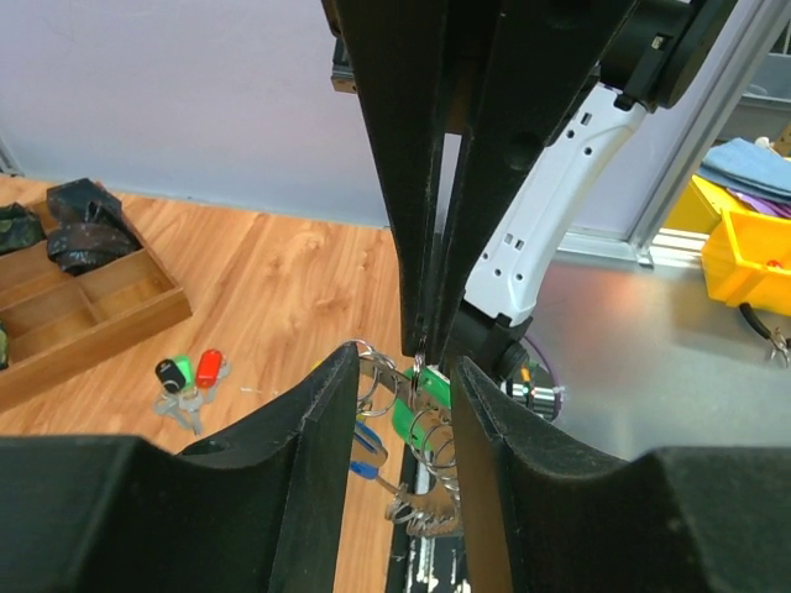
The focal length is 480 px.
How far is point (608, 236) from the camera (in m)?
0.737
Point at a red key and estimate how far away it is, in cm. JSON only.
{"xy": [210, 363], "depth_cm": 53.3}
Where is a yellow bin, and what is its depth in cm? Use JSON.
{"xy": [764, 281], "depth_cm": 61.1}
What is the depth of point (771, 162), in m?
1.074
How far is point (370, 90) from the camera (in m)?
0.101
